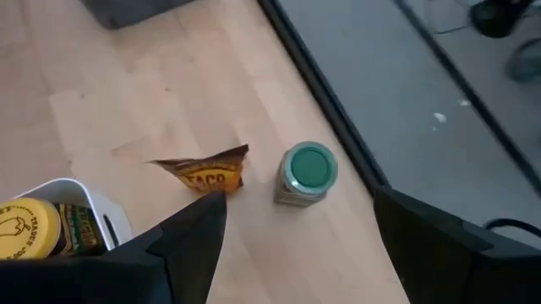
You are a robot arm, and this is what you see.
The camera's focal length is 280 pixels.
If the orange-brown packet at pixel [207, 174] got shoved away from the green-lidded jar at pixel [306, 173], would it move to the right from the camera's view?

no

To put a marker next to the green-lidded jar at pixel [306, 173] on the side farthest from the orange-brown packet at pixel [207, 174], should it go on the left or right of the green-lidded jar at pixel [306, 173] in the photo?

right

